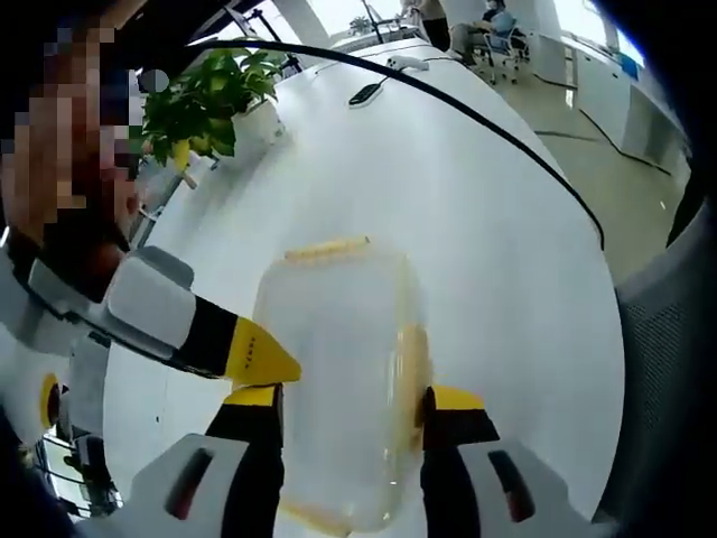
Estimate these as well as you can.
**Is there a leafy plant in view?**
Yes, a green one.

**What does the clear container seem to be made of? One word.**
Plastic

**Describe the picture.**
Yellow-tipped grippers are around a clear container with yellow latches on a white table, with a green potted plant, a black cable and people in the background.

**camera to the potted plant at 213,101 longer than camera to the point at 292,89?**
no

